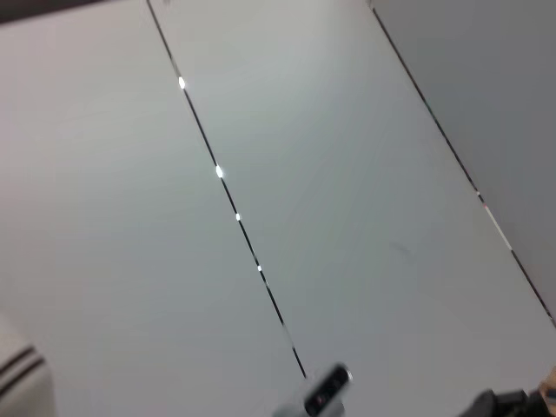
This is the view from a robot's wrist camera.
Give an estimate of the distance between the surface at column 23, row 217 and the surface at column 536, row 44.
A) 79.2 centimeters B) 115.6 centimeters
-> A
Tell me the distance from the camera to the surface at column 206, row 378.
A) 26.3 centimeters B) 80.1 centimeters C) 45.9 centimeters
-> B
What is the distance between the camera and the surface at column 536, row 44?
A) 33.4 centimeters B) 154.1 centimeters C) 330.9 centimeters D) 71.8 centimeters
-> D
